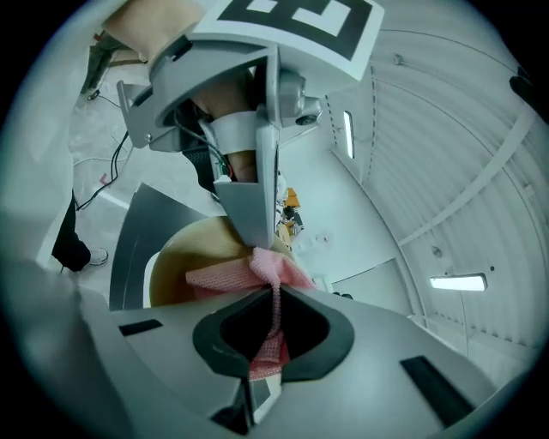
Can you tell how far the spot at [279, 340] is from the camera? In m, please. Reply in plain English. Answer: 0.07 metres.
Compute the norm of the vector from the spot at [316, 207] to the cloth located at [265, 270]. In m, please. Reply in plain English. Answer: Best guess: 3.47 metres.
what depth is the spot at [328, 194] at
In m, please. Reply in plain English. Answer: About 3.37 metres from the camera.
Of the spot at [309, 226] and the cloth located at [265, 270], which sits deeper in the scene? Reply in plain English. Answer: The spot at [309, 226], it's more distant.
What is the depth value of the spot at [292, 269]? In m, please. Reply in plain English. Answer: Its depth is about 0.10 metres.
Roughly how far is the spot at [232, 117] from the spot at [292, 269] in the actual scene? In m, please. Reply in plain English. Answer: Best guess: 0.12 metres.
